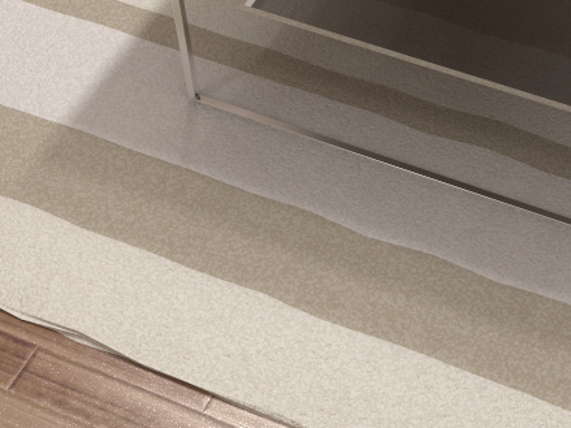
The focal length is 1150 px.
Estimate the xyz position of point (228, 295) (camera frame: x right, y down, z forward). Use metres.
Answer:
(-0.09, 0.13, 1.84)

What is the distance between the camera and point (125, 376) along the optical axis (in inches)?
69.7

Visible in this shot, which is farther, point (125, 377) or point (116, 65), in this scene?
point (116, 65)

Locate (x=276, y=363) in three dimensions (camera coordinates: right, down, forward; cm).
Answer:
(-1, 23, 176)

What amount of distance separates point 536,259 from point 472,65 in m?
0.34

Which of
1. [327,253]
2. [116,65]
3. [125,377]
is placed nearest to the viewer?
[125,377]

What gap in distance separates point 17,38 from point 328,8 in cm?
68

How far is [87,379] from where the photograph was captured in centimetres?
177

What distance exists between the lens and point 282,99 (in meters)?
2.10

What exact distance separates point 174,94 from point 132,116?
0.29 feet

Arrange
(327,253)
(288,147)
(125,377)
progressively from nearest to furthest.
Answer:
(125,377), (327,253), (288,147)

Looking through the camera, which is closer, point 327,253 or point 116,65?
point 327,253

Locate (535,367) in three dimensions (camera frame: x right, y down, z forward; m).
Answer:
(0.38, 0.23, 1.72)

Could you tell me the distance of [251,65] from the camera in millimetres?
2154

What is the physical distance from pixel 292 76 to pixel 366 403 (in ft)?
2.27

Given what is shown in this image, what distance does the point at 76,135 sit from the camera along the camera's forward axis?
2065 millimetres

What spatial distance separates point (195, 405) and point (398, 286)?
37cm

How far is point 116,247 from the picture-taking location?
1917 millimetres

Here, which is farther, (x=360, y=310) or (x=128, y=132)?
(x=128, y=132)

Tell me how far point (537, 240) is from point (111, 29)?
91 centimetres

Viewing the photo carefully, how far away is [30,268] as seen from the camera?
6.21ft

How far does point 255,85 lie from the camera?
6.97ft

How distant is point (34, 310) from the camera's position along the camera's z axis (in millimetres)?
1847
